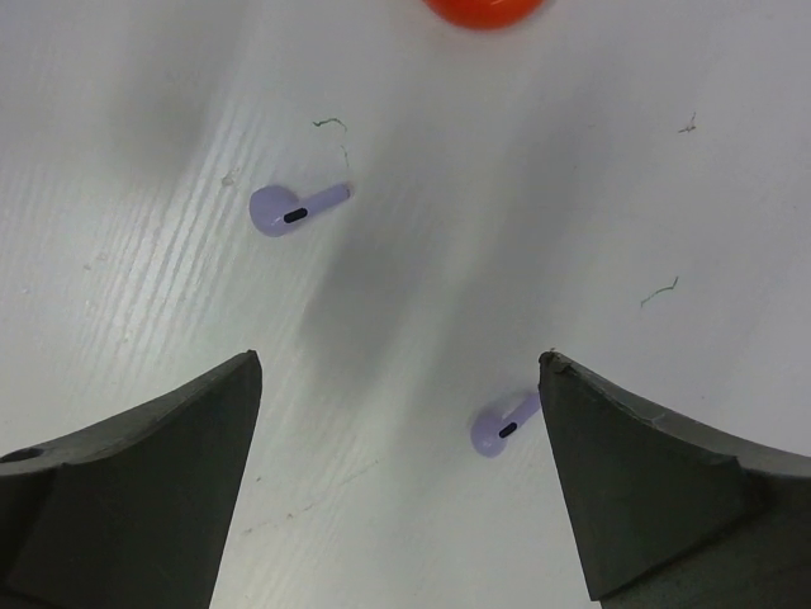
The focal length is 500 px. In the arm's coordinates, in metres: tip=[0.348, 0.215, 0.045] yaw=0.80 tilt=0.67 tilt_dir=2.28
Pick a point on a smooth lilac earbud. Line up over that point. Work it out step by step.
Smooth lilac earbud: at (276, 209)
Where the gripper would land: (393, 331)
Offset right in the image ≈ -0.038 m
Offset up in the image ≈ 0.044 m
Image right, in the arm's axes = (cos(yaw), sin(yaw)) = (cos(0.80), sin(0.80)) = (0.697, 0.717)
Image up, in the arm's axes = (-sin(yaw), cos(yaw)) = (-0.717, 0.697)
Move = offset right × image right + offset up × image up = -0.038 × (0.697, 0.717) + 0.044 × (-0.717, 0.697) = (-0.058, 0.003) m
Target = tip + move = (0.348, 0.215) + (-0.058, 0.003) = (0.290, 0.218) m
Distance to move = √((-0.058)² + 0.003²) = 0.058 m
Lined up before moving (within 0.02 m)? 0.058 ≥ 0.02, so no
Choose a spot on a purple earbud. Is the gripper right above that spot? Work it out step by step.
Purple earbud: at (491, 430)
Where the gripper would land: (393, 331)
Offset right in the image ≈ 0.036 m
Offset up in the image ≈ -0.037 m
Image right, in the arm's axes = (cos(yaw), sin(yaw)) = (cos(0.80), sin(0.80)) = (0.697, 0.717)
Image up, in the arm's axes = (-sin(yaw), cos(yaw)) = (-0.717, 0.697)
Move = offset right × image right + offset up × image up = 0.036 × (0.697, 0.717) + (-0.037) × (-0.717, 0.697) = (0.052, 0.000) m
Target = tip + move = (0.348, 0.215) + (0.052, 0.000) = (0.400, 0.215) m
Distance to move = √(0.052² + 0.000²) = 0.052 m
Lined up (within 0.02 m)? 0.052 ≥ 0.02, so no
